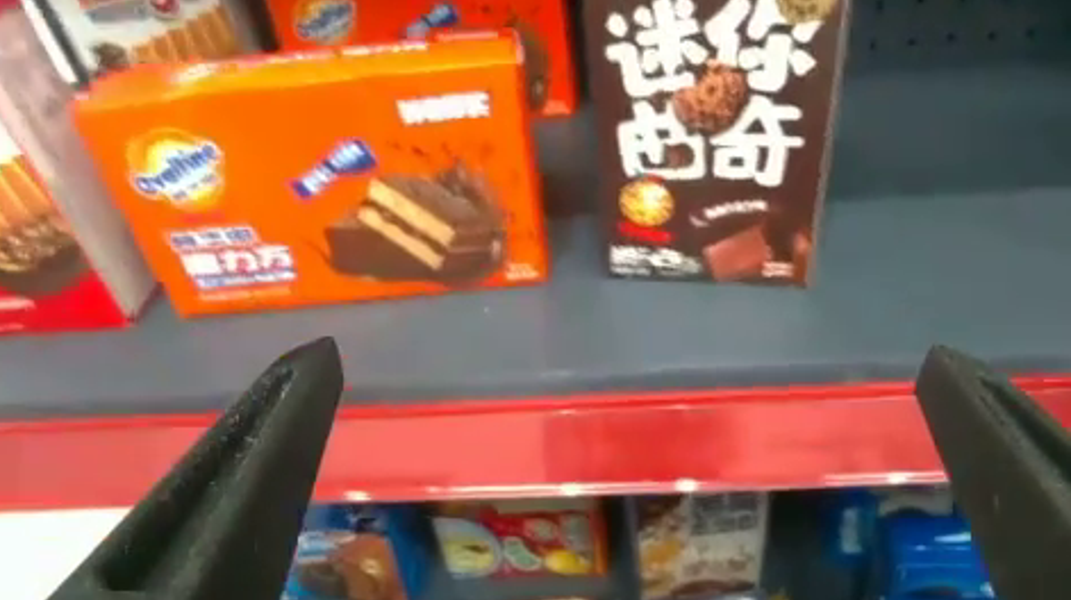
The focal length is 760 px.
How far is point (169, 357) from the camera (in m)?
0.332
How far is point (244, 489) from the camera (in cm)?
9.0
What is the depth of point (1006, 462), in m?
0.094
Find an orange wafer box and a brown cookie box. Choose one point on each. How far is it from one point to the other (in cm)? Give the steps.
Orange wafer box: pixel (310, 167), depth ≈ 30.1 cm
Brown cookie box: pixel (719, 130), depth ≈ 28.2 cm
Gap across the image ≈ 16.0 cm
Depth gap = 30.1 − 28.2 = 1.9 cm
Total distance = √(gap across the image² + depth gap²) = √(16.0² + 1.9²) = 16.1 cm
